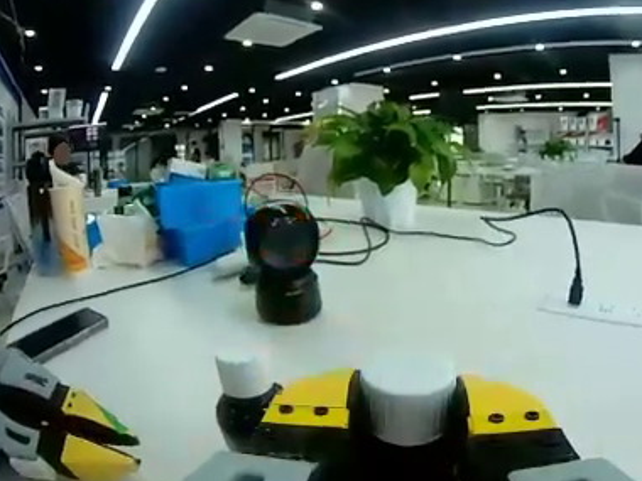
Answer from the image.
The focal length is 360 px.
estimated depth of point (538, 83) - 4019 mm
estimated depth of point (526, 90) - 4105 mm
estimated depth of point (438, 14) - 3381 mm
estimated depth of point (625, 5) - 2046 mm
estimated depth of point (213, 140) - 5701 mm
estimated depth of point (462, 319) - 376 mm
